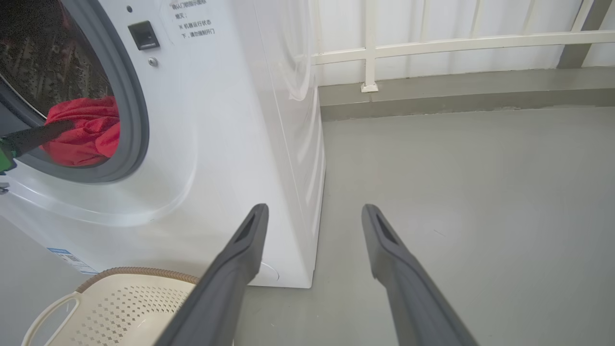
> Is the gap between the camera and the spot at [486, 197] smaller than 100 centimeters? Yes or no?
yes
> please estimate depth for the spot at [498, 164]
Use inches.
27.4 inches
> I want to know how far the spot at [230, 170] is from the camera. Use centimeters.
28.0 centimeters
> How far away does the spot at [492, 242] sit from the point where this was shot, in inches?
20.1 inches
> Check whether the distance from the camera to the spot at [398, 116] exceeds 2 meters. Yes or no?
no
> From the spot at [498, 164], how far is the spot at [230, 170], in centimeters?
79.0 centimeters
